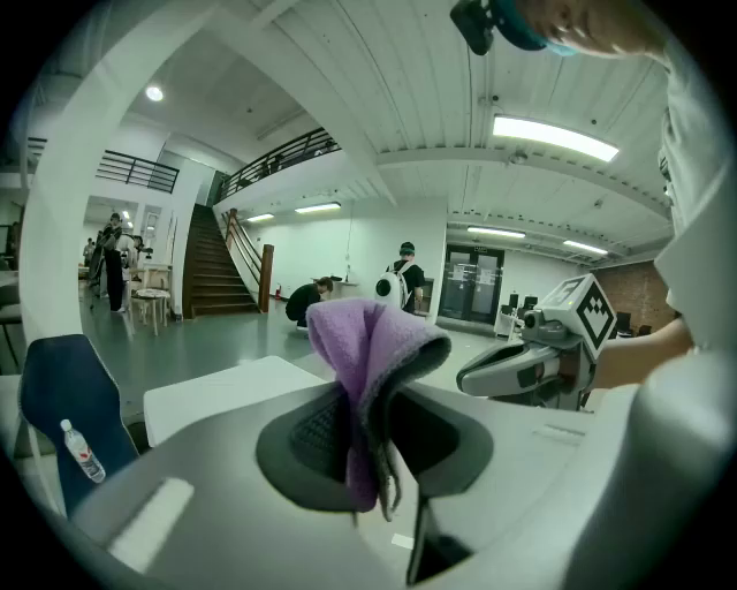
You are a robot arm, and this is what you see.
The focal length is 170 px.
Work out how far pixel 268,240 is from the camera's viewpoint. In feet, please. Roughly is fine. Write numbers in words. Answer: Fifteen feet
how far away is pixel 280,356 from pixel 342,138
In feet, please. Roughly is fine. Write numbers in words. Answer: Eight feet
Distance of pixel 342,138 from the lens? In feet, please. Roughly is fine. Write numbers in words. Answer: Five feet
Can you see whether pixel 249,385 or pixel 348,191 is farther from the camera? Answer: Pixel 348,191
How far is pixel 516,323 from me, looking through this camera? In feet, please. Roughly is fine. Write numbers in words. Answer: Ten feet
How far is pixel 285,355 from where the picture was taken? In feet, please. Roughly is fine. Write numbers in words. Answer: Five feet
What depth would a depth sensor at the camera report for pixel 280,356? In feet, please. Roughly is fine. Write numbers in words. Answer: Five feet
